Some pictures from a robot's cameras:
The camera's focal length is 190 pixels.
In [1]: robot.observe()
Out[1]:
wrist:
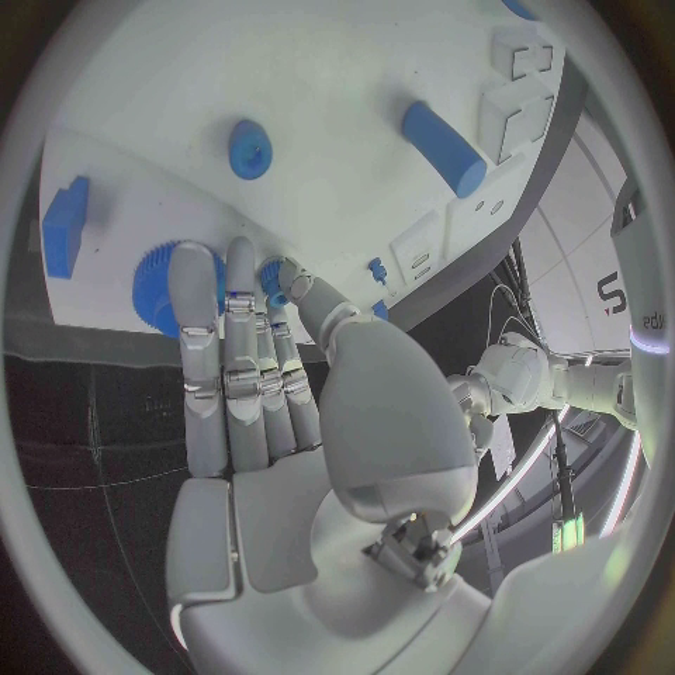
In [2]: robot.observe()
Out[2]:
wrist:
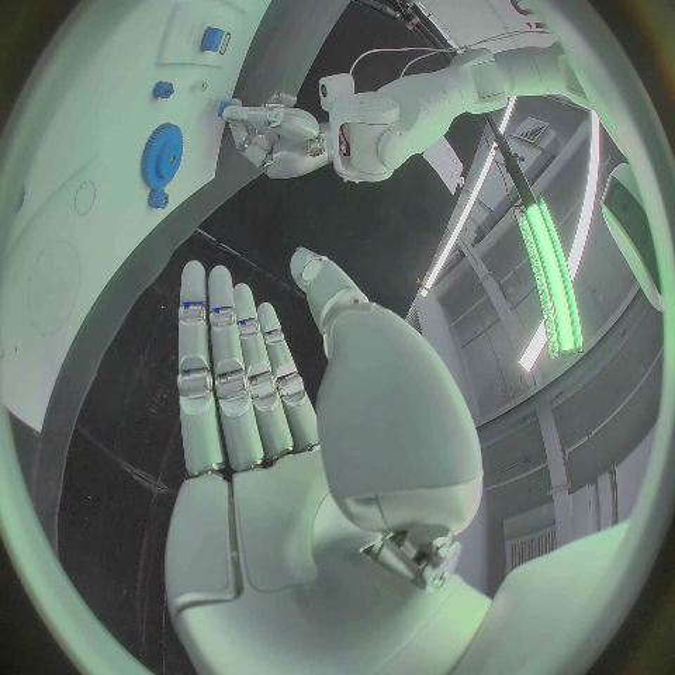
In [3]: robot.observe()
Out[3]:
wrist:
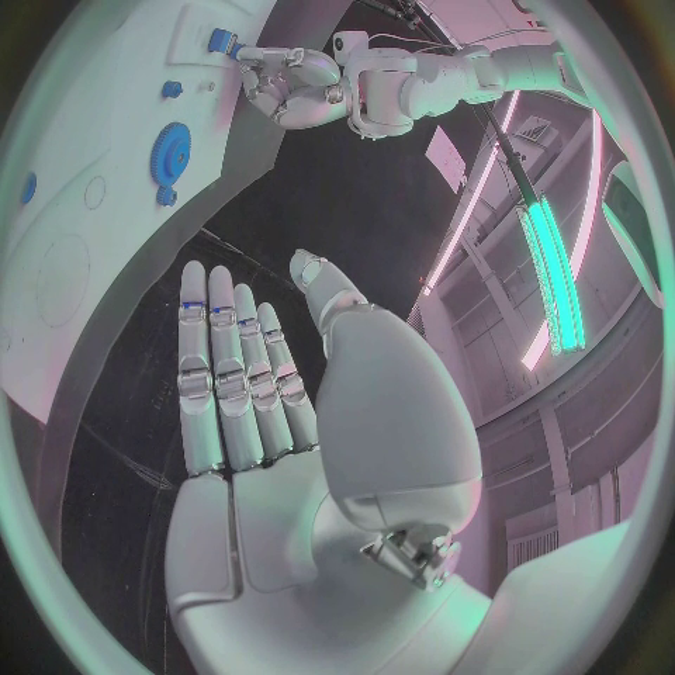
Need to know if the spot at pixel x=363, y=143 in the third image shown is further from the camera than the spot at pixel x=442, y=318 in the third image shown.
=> No
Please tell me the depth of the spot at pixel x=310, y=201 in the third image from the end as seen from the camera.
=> About 83 mm
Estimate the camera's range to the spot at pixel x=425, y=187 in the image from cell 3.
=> About 896 mm
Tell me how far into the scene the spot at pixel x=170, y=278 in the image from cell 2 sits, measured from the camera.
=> About 628 mm
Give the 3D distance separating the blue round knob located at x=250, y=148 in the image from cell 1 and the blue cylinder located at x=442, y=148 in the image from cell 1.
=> About 68 mm
